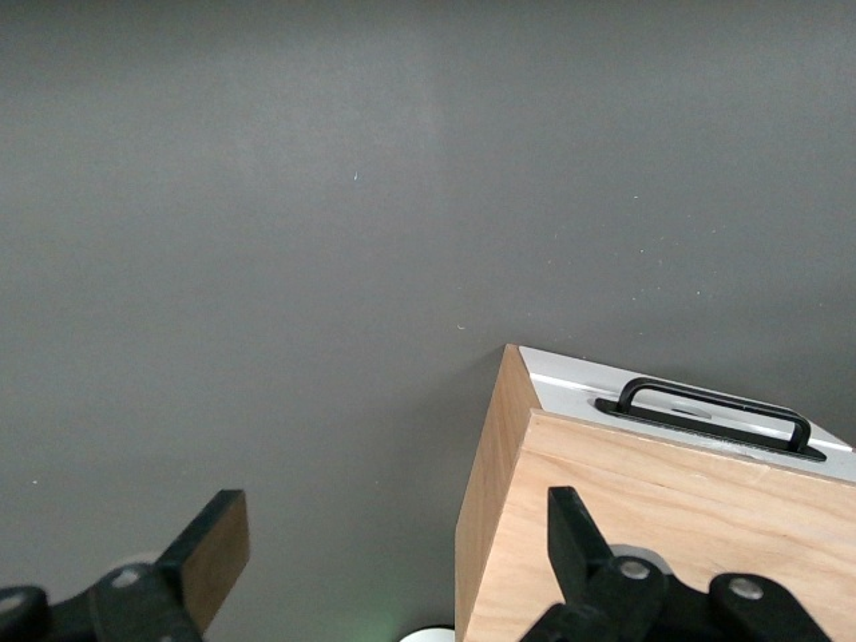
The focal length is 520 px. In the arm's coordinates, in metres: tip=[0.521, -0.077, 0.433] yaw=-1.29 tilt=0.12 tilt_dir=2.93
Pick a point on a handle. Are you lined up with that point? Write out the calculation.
Handle: at (797, 442)
Going straight down, the gripper lands at: (445, 305)
Error right in the image: about 0.313 m
Error up in the image: about -0.100 m
Image right, in the arm's axes = (cos(yaw), sin(yaw)) = (cos(-1.29), sin(-1.29)) = (0.277, -0.961)
Image up, in the arm's axes = (-sin(yaw), cos(yaw)) = (0.961, 0.277)
Move = error right * image right + error up * image up = 0.313 * (0.277, -0.961) + (-0.100) * (0.961, 0.277) = (-0.009, -0.328) m
Target = tip + move = (0.521, -0.077) + (-0.009, -0.328) = (0.512, -0.405) m
Distance to move = sqrt((-0.009)^2 + (-0.328)^2) = 0.328 m
Lined up (within 0.02 m)? 0.328 >= 0.02, so no
